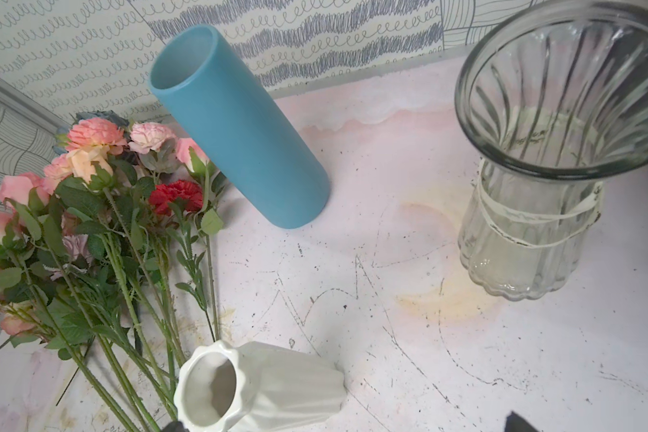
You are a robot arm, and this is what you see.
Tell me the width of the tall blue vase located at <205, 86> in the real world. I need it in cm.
About 7.9 centimeters, judging by the image.

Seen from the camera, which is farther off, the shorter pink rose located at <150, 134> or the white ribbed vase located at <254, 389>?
The shorter pink rose.

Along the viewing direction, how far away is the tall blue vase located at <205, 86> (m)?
I'd estimate 0.255 meters.

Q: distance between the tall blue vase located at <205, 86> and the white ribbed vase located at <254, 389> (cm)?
Best guess: 21.4 centimeters.

